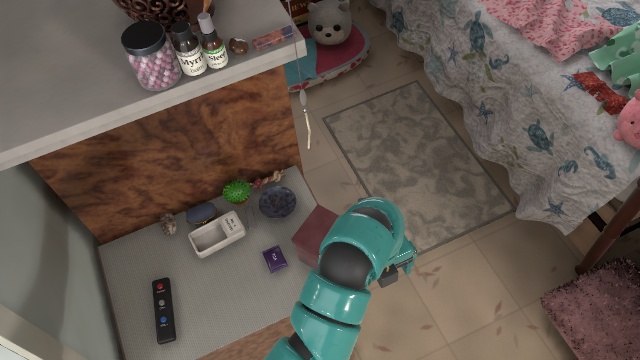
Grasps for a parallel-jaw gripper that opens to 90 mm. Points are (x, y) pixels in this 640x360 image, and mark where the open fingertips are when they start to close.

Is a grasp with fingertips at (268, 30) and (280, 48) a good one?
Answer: Yes

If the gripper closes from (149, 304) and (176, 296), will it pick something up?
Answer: Yes

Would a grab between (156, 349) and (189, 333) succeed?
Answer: No

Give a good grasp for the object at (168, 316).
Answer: [[152, 312], [177, 305]]

